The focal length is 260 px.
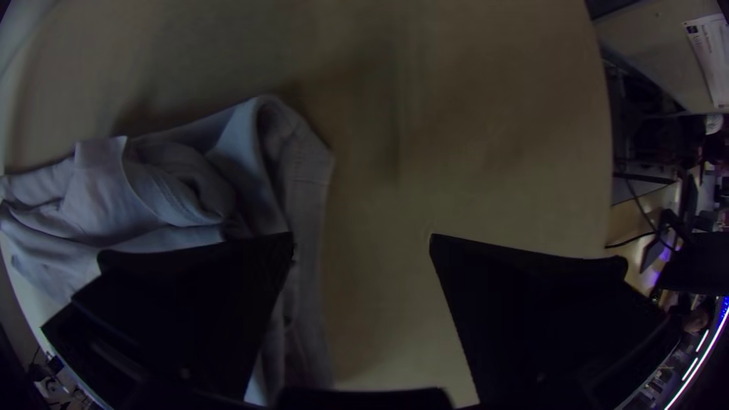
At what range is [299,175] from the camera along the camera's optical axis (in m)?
0.133

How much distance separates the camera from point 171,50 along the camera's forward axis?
0.124 meters

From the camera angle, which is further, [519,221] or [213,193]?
[519,221]

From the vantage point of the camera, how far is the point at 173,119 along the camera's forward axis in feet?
0.421

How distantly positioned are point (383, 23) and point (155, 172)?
14.9cm

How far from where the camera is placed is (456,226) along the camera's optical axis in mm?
153

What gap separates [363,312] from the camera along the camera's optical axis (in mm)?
151

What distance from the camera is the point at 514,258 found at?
0.205 ft

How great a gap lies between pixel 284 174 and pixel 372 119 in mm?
56

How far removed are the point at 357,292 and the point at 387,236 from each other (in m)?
0.041

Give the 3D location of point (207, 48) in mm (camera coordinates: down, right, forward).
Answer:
(-77, -96, 128)

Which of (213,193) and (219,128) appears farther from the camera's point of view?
(219,128)

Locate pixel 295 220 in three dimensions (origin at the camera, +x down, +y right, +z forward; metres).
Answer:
(0.025, -0.036, 0.134)

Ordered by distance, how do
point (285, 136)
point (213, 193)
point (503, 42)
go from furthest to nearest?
point (503, 42) > point (285, 136) > point (213, 193)

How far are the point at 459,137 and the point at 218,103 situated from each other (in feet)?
0.475

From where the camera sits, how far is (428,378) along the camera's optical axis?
163 millimetres

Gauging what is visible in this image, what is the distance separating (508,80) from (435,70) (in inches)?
2.20

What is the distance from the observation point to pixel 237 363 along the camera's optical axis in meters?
0.063

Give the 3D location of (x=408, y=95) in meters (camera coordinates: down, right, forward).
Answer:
(-0.045, 0.026, 0.144)

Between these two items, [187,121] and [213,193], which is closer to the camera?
[213,193]

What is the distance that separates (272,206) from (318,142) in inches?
1.69

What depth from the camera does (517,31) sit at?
149mm

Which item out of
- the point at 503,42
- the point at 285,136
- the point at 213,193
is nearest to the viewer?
the point at 213,193
